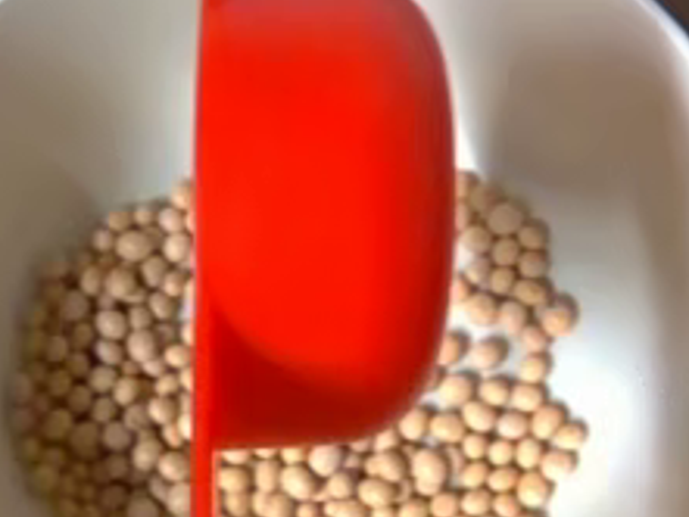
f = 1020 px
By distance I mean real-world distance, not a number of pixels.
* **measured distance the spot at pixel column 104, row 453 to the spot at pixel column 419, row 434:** 7.1 centimetres
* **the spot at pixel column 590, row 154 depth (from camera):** 20.2 centimetres
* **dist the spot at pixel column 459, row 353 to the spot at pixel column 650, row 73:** 7.4 centimetres
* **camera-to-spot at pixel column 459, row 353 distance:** 22.5 centimetres
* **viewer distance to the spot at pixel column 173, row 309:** 23.1 centimetres
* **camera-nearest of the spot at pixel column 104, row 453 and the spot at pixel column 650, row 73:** the spot at pixel column 650, row 73
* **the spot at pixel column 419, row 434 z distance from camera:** 22.1 centimetres
